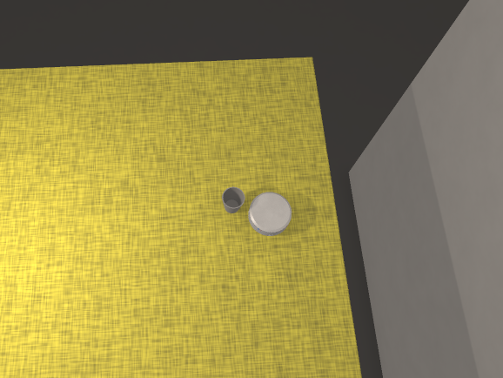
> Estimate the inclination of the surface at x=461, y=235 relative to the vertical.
0 degrees
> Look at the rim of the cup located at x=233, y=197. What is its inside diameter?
4 cm
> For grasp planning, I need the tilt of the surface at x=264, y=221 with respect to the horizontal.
1 degree
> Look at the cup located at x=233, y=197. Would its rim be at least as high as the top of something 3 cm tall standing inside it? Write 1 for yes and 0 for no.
1
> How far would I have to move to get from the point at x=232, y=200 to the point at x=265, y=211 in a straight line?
8 cm
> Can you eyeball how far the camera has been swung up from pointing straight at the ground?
21 degrees
